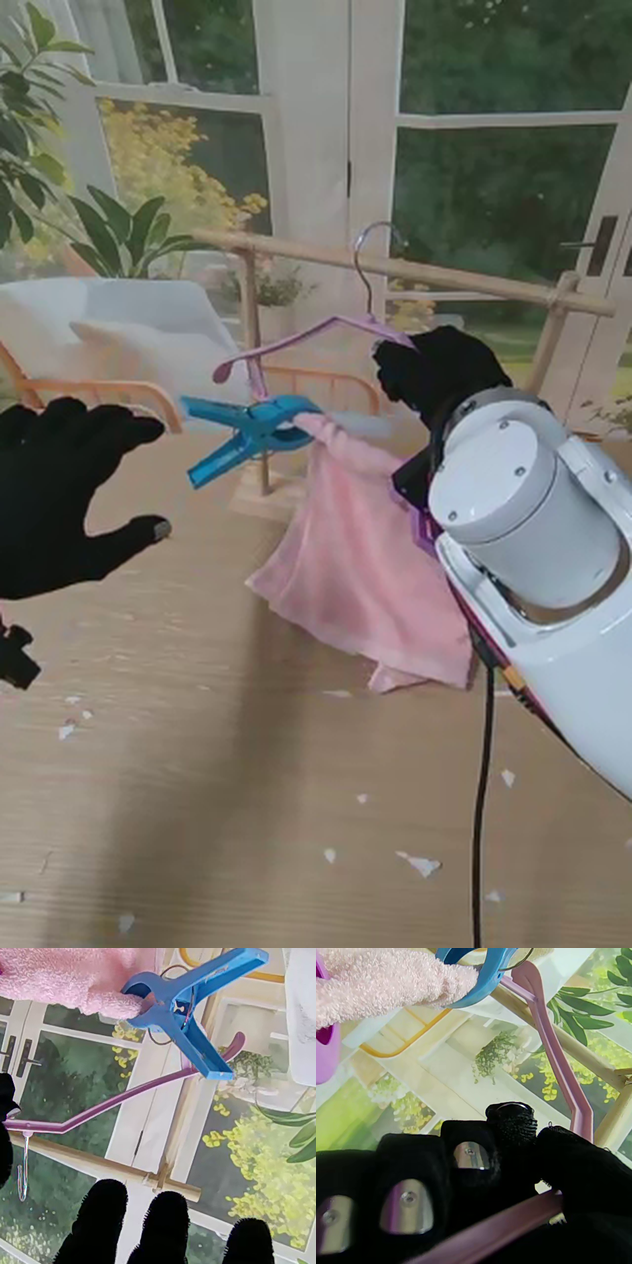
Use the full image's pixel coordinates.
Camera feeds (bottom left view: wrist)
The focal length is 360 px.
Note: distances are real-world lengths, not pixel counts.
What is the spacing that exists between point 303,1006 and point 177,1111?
264mm

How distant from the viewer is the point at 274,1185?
20.27 inches

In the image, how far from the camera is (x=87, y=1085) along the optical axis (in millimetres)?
600

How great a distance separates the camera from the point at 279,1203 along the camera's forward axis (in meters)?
0.510

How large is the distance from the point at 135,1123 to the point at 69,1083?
142mm

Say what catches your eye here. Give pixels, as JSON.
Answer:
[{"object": "blue peg", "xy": [186, 1009]}]

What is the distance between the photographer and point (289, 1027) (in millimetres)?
542

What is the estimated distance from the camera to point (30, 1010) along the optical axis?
2.147 feet

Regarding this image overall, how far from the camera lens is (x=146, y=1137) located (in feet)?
1.852

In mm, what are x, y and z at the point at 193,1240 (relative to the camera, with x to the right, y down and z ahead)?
(50, 198, 527)

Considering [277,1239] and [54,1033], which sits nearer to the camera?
[277,1239]

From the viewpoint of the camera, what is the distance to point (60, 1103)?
60.8cm

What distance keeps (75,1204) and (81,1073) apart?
0.732 feet

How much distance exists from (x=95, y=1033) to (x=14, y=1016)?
184mm

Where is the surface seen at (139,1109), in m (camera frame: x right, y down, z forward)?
(-0.031, 0.005, 0.573)

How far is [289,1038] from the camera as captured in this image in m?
0.538
